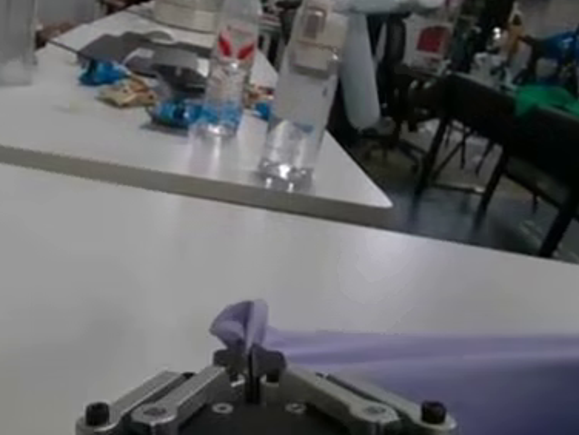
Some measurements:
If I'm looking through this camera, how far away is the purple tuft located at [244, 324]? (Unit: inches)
Roughly 10.1 inches.

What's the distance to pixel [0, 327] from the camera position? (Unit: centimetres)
Somewhere near 26.9 centimetres.

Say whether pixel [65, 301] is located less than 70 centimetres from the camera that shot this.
yes

